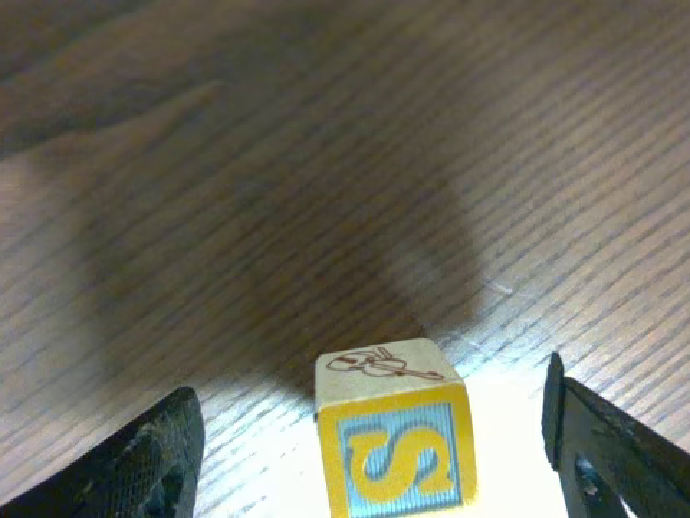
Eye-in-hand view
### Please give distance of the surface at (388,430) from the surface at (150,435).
~40 millimetres

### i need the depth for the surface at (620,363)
~124 millimetres

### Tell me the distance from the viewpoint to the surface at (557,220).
~119 millimetres

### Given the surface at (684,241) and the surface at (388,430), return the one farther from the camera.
the surface at (684,241)

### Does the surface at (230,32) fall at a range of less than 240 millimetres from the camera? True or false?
true

